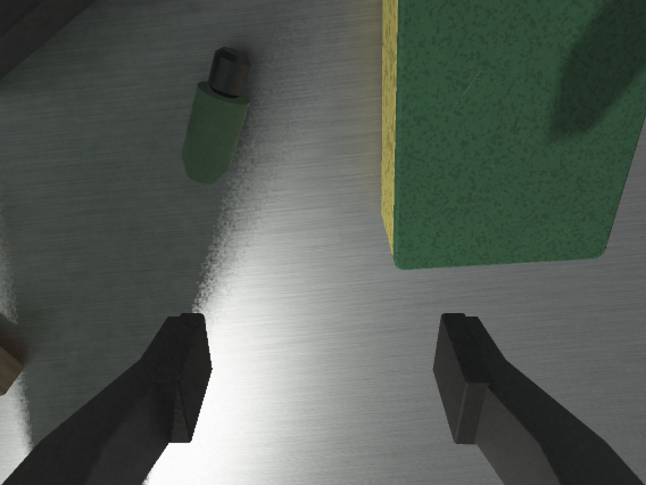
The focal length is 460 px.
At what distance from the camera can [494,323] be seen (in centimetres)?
22.6

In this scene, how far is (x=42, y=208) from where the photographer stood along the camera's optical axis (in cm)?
19.0

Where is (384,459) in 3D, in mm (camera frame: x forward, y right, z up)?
(281, 38, -132)

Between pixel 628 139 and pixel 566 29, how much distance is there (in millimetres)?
40

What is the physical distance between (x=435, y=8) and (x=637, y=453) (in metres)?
0.297

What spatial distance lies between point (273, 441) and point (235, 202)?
0.156 meters

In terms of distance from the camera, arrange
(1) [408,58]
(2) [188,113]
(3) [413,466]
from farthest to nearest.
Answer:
1. (3) [413,466]
2. (2) [188,113]
3. (1) [408,58]

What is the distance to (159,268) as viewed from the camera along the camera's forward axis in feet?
0.676

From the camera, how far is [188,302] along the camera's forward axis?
216 mm

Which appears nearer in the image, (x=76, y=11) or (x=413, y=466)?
(x=76, y=11)

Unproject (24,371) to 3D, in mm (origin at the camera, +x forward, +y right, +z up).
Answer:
(238, -156, -67)

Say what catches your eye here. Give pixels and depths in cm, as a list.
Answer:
- sponge (514,106): 13.2 cm
- plug (216,117): 15.3 cm

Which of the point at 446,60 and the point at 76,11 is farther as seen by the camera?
the point at 76,11

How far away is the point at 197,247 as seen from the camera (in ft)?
0.658

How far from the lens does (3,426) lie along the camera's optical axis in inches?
10.27

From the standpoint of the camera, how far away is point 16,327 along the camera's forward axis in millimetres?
223

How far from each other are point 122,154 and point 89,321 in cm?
9.1

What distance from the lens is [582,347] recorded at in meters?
0.235
